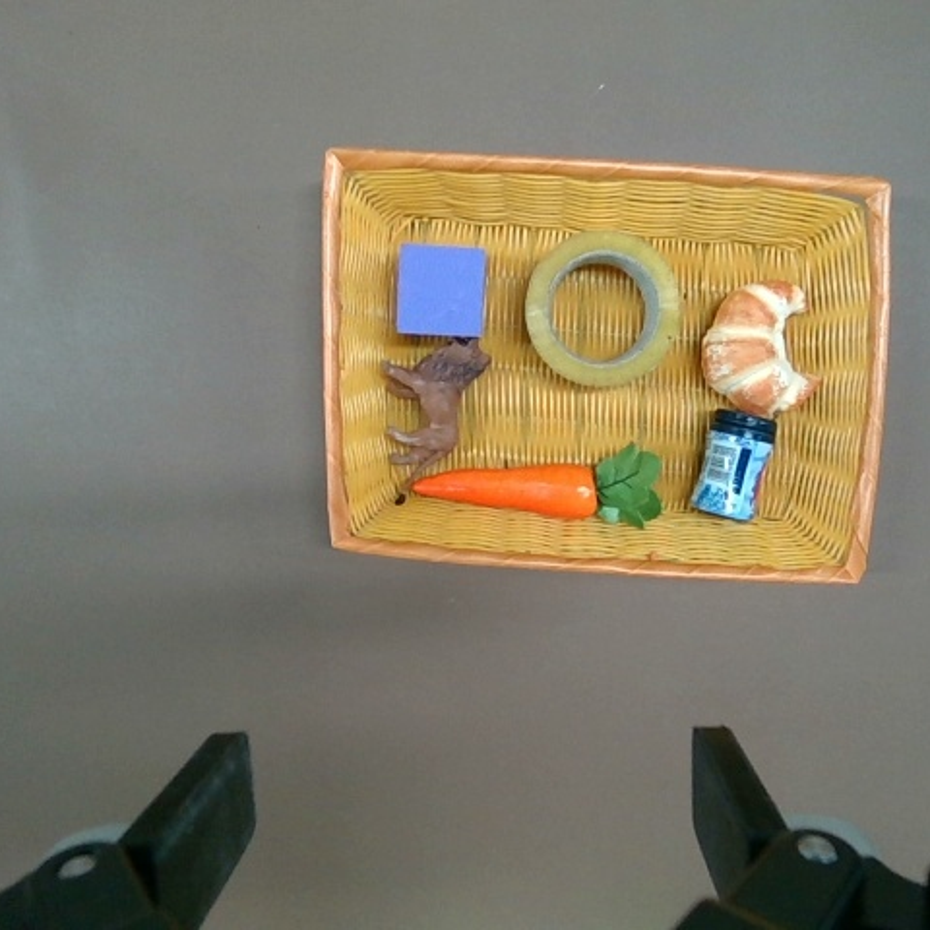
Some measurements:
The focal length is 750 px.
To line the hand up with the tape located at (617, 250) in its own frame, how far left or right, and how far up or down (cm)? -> Aligning the claw with the tape located at (617, 250) in the tool frame takes 8.1 centimetres to the right and 17.0 centimetres up.
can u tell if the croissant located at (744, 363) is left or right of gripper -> Pretty sure it's right.
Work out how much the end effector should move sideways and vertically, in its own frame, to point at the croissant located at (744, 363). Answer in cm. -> Shift 17.4 centimetres to the right and 9.1 centimetres up.
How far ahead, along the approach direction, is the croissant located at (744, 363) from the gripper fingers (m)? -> Approximately 0.388 metres.
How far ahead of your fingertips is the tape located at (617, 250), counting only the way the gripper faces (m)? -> Looks like 0.391 metres.
